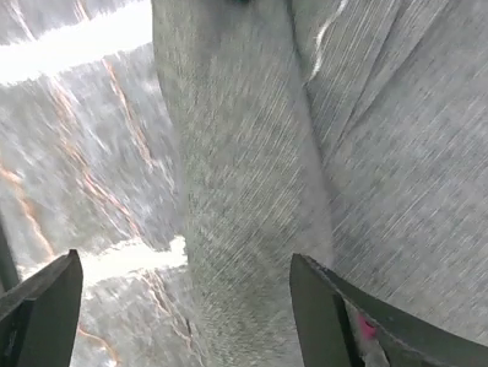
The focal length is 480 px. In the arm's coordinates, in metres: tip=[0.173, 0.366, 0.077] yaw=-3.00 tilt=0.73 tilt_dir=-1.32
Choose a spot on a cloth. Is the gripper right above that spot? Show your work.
Cloth: at (380, 115)
Where the gripper would land: (195, 239)
Error right in the picture ≈ 0.075 m
Error up in the picture ≈ 0.048 m
Picture right, in the arm's axes = (cos(yaw), sin(yaw)) = (cos(-3.00), sin(-3.00)) = (-0.990, -0.141)
Picture up, in the arm's axes = (-sin(yaw), cos(yaw)) = (0.141, -0.990)
Move = error right × picture right + error up × picture up = 0.075 × (-0.990, -0.141) + 0.048 × (0.141, -0.990) = (-0.067, -0.058) m
New position = tip + move = (0.173, 0.366) + (-0.067, -0.058) = (0.106, 0.308) m
Length of the move = √((-0.067)² + (-0.058)²) = 0.089 m
Lined up (within 0.02 m)? 0.089 ≥ 0.02, so no
